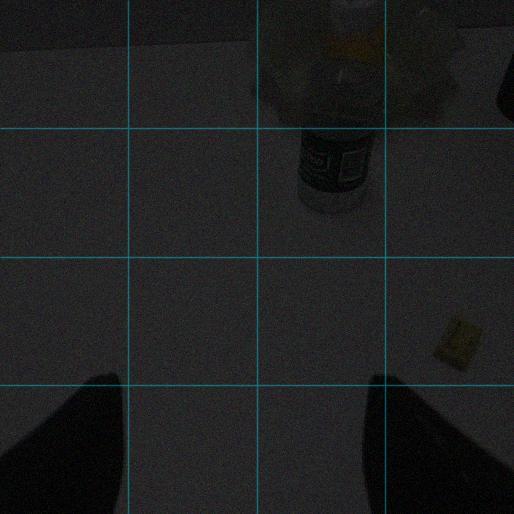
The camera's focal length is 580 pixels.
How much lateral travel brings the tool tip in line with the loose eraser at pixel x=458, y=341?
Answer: Right: 5.9 in
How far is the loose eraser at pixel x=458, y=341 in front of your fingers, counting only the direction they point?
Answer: 9.8 in
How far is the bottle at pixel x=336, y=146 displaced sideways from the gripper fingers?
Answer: Right: 3.0 in
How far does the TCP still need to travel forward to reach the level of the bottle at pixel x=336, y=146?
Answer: 13.5 in
